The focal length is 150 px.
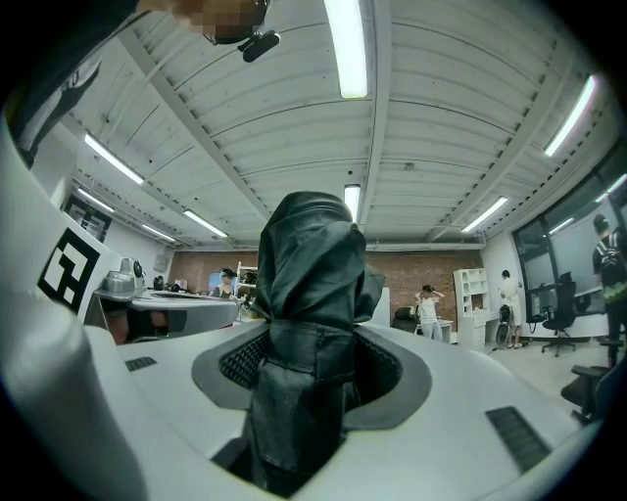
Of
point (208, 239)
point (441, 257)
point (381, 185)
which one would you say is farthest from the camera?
point (208, 239)

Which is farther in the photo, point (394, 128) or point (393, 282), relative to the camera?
point (393, 282)

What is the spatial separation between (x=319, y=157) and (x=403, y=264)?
10.646 ft

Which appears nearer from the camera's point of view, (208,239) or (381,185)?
(381,185)

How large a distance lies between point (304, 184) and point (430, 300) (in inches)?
127.94

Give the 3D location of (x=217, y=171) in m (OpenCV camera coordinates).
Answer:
(-1.498, -1.230, 1.955)

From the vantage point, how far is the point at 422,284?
10.415 feet

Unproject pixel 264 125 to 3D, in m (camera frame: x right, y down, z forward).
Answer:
(-0.546, -1.396, 1.339)

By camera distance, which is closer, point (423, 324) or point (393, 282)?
point (423, 324)

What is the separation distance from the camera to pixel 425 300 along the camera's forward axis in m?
2.44

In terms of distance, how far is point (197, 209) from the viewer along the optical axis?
299.4cm

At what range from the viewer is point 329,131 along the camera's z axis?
139.0cm

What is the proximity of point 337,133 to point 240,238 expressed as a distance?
4.14 m

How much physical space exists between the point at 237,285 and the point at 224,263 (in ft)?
4.77

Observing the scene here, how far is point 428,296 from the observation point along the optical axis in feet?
8.13

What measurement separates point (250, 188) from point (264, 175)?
437 mm

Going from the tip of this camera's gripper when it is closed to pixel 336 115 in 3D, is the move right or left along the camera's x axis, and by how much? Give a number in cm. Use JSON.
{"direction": "right", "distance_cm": 25.5}

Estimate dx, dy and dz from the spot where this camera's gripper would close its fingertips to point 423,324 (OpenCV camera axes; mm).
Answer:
(2195, 1433, 2210)

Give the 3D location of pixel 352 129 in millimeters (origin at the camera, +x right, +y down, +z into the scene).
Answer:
(437, -1315, 1336)

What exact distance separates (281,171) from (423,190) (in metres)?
2.29

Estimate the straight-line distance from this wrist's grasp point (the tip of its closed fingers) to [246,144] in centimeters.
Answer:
217.7

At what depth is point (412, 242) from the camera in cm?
368.2

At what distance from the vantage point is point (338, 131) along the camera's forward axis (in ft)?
4.53

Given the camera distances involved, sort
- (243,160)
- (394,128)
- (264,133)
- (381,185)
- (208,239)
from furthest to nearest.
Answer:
(208,239), (381,185), (243,160), (264,133), (394,128)

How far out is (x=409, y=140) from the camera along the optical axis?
1.31 meters

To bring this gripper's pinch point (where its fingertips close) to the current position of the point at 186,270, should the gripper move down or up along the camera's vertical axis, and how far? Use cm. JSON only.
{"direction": "down", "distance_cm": 79.8}

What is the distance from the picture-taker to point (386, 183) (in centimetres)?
202.9
